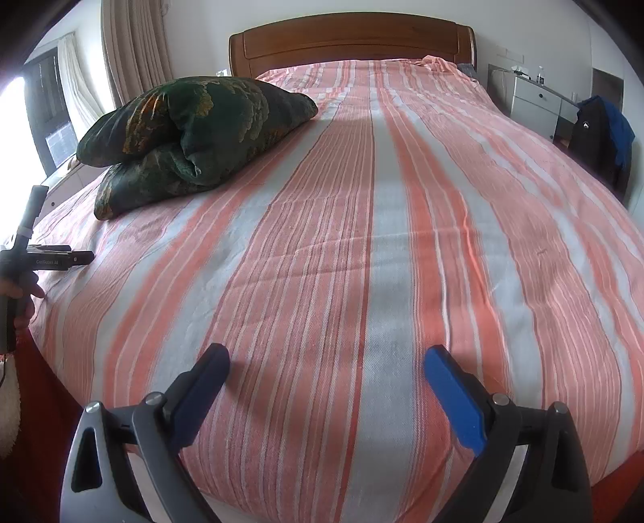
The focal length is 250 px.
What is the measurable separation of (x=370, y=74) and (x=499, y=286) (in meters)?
1.510

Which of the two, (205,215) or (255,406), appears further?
(205,215)

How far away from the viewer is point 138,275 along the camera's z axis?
0.154 metres

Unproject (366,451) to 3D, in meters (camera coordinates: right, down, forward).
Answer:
(0.015, 0.067, 0.077)

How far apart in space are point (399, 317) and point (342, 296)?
0.102 ft

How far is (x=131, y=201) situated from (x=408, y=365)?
333mm

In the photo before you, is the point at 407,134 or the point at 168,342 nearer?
the point at 168,342

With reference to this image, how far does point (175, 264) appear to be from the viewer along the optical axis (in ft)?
0.515

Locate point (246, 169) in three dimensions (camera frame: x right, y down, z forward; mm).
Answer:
(-93, -122, 255)

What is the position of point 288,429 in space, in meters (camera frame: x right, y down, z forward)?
(-0.015, 0.061, 0.085)

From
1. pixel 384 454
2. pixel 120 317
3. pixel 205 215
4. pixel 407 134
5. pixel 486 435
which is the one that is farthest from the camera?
pixel 407 134

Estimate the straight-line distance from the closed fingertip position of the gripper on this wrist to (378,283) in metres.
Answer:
0.042

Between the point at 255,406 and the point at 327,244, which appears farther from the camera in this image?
the point at 327,244

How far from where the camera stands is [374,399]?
9.1cm

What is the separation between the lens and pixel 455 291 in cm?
12.6

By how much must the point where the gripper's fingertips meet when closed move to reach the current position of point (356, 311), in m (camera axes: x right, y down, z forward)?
(0.013, -0.019, -0.008)

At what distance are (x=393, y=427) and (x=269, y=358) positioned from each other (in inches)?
2.45

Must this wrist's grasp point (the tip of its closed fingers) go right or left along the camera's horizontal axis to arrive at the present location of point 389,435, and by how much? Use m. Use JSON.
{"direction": "right", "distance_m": 0.023}

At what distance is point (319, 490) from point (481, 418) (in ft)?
0.207

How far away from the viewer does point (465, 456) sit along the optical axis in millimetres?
69

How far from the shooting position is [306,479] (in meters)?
0.071

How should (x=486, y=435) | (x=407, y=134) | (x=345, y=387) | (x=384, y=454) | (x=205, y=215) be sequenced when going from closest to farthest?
(x=486, y=435)
(x=384, y=454)
(x=345, y=387)
(x=205, y=215)
(x=407, y=134)

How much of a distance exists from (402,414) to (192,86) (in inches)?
13.03

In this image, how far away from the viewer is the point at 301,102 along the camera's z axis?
1.190 feet

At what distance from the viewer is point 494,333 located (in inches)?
4.19

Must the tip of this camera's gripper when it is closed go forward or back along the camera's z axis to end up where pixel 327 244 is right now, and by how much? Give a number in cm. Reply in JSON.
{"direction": "forward", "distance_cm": 2.6}

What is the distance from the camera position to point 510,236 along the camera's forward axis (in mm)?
150
